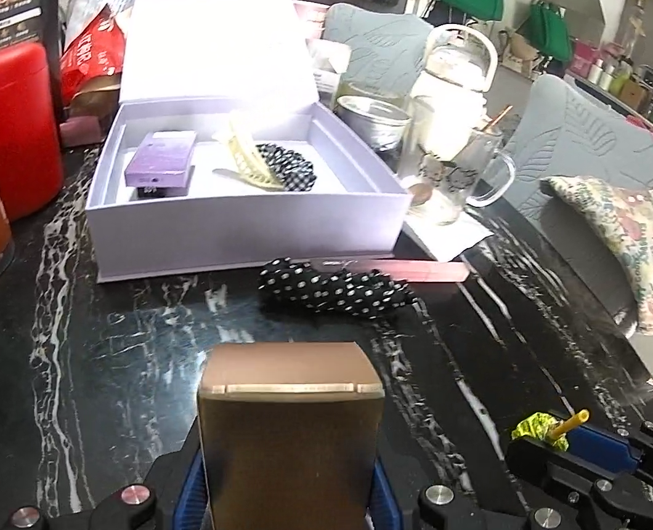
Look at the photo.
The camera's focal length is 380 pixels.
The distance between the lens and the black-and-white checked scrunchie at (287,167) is 31 cm.
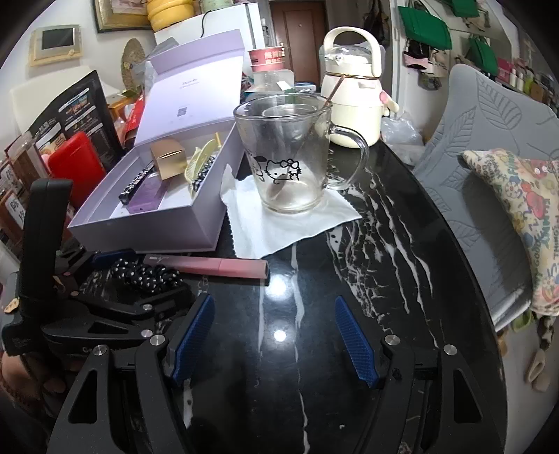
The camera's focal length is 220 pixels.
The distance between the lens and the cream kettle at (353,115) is 25 cm.
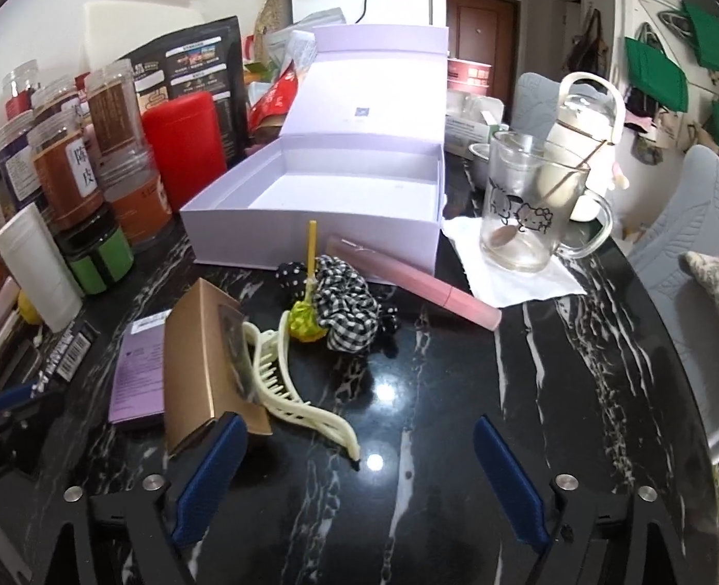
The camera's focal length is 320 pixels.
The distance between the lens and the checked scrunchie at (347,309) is 16 cm.
